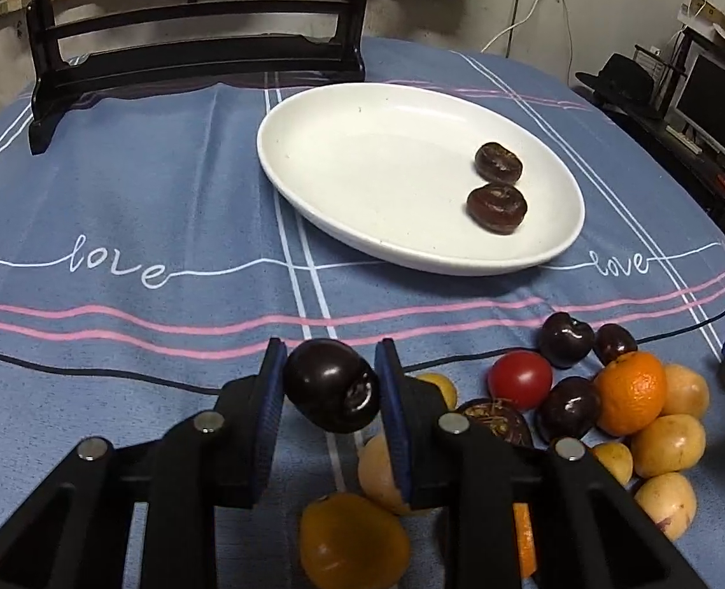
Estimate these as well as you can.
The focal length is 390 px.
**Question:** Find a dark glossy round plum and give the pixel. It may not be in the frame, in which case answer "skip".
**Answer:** (330,393)

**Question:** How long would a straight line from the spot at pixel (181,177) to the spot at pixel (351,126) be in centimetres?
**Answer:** 15.8

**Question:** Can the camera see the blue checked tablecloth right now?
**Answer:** Yep

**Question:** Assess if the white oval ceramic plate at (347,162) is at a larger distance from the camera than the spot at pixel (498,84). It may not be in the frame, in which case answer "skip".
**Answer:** Nope

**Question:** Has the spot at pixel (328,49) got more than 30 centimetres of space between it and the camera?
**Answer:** Yep

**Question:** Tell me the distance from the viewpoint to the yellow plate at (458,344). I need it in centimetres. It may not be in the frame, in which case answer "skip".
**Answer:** skip

